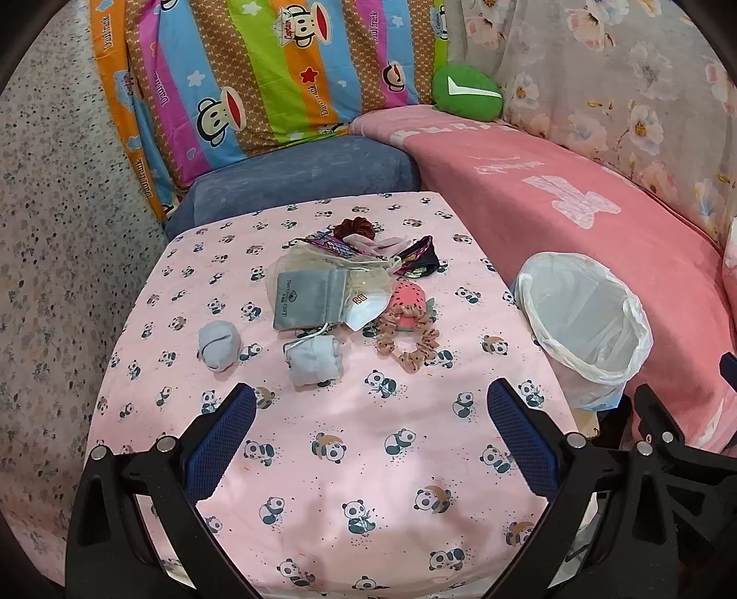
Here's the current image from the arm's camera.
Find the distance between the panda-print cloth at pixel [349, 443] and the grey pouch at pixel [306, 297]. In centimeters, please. Approximately 17.6 cm
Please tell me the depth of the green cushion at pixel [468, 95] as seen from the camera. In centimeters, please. Approximately 102.1 cm
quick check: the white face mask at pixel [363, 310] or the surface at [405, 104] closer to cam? The white face mask at pixel [363, 310]
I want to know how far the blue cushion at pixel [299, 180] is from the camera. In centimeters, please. Approximately 75.6 cm
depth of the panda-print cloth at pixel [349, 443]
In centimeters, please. Approximately 26.2 cm
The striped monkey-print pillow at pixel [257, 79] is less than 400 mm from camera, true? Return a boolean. False
